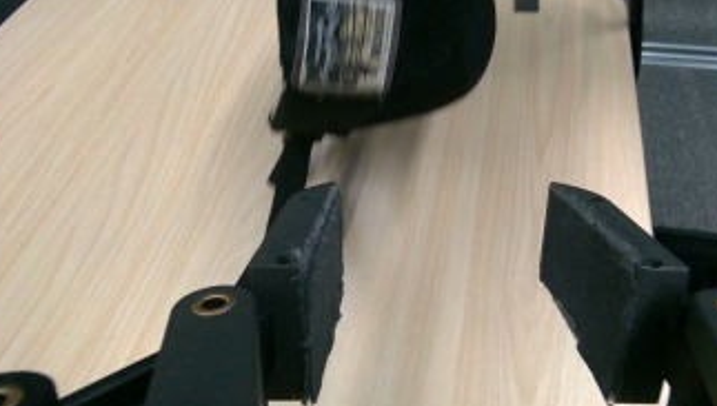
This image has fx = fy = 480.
Checking the spot at pixel (480, 240) against the spot at pixel (334, 167), the farther from the camera turns out to be the spot at pixel (334, 167).
Going straight from the spot at pixel (300, 254) to the spot at pixel (707, 94) covers 140 centimeters.
The estimated depth of the spot at pixel (256, 120) from the camera is 38 centimeters.
Looking through the camera, the spot at pixel (89, 220) is about 35 centimeters away.
The spot at pixel (707, 94) is at a depth of 113 centimeters.
The distance separating the spot at pixel (334, 167) and the spot at pixel (480, 240) is roughly 12 centimeters.
Of the spot at pixel (129, 260) and the spot at pixel (300, 254), nearest the camera position is the spot at pixel (300, 254).
